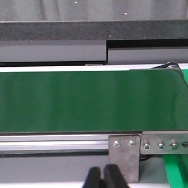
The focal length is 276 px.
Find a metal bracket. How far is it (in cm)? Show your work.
Position in the image: (125, 155)
Opposite edges: (108, 158), (139, 158)
Size in pixels = 139 − 108 = 31 px
Actual size ≈ 3.3 cm
Depth = focal length × actual size / size in pixels = 276 × 3.3 / 31 = 29.4 cm
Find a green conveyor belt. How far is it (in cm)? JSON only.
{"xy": [52, 101], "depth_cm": 34.2}
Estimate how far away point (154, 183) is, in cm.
32.2
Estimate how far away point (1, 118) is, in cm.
31.2
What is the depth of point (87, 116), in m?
0.314
